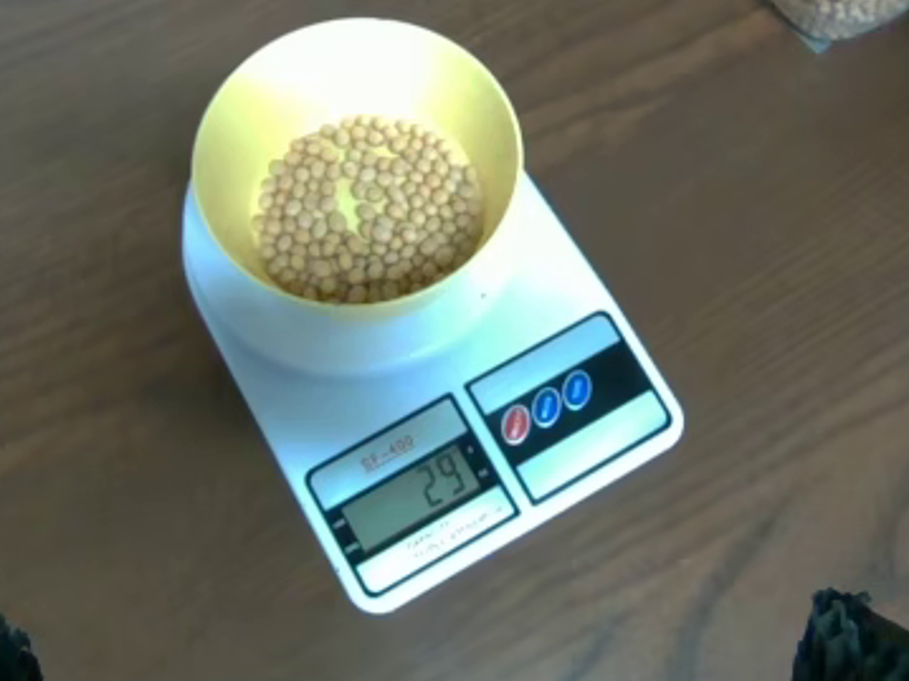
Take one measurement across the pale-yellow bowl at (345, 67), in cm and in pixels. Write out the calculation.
Physical span ≈ 11.6 cm
Edges: (218, 94), (494, 232)
Span in pixels = √((494 - 218)² + (232 - 94)²) = 309 px
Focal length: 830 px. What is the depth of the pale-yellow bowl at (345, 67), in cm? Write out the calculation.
Depth = focal length · physical span / span in pixels = 830 · 11.6 / 309 = 31.2 cm
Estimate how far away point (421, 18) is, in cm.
41.6
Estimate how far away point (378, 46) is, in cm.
32.1
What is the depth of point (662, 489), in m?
0.338
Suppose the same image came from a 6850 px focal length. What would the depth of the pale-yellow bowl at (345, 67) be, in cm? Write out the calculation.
Depth = focal length · physical span / span in pixels = 6850 · 11.6 / 309 = 257.2 cm
